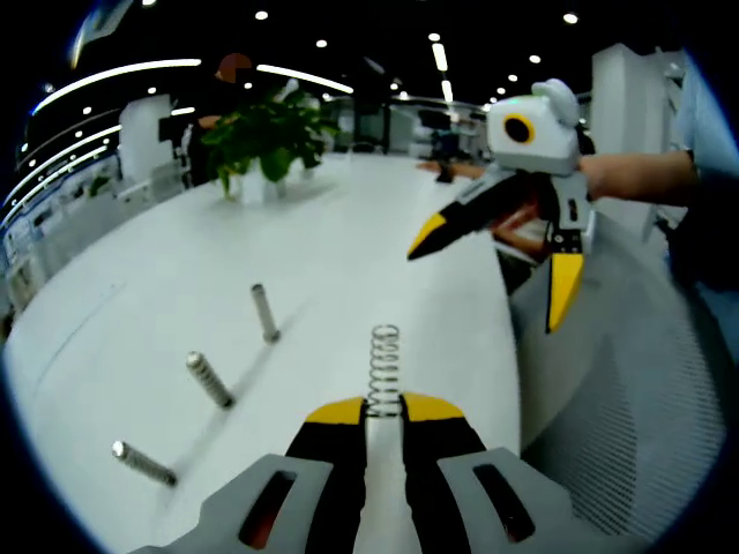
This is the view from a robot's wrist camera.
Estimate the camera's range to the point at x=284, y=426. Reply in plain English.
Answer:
Looks like 14.4 cm.
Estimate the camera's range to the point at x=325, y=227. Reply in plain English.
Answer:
Looks like 42.8 cm.
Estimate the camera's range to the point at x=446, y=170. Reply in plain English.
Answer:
Looks like 89.7 cm.
